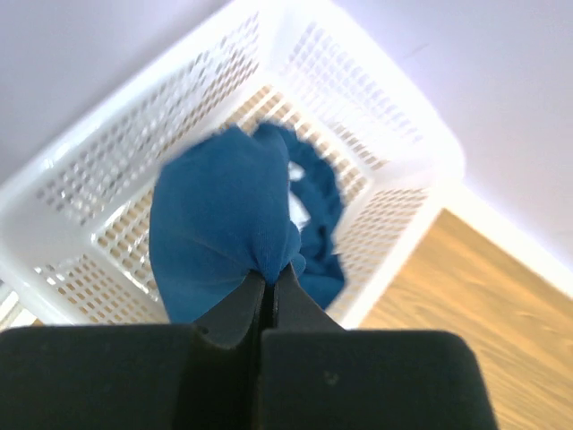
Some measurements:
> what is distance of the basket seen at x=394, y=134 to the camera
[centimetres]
Its depth is about 36.8 centimetres.
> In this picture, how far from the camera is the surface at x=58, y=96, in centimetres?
About 27.4 centimetres from the camera.
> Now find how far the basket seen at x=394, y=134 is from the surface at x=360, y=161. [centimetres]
Close to 5.8 centimetres.
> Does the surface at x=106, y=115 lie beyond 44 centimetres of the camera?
Nope
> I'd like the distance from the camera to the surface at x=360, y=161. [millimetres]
It's 415 millimetres away.
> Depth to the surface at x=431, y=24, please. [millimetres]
294 millimetres, roughly.
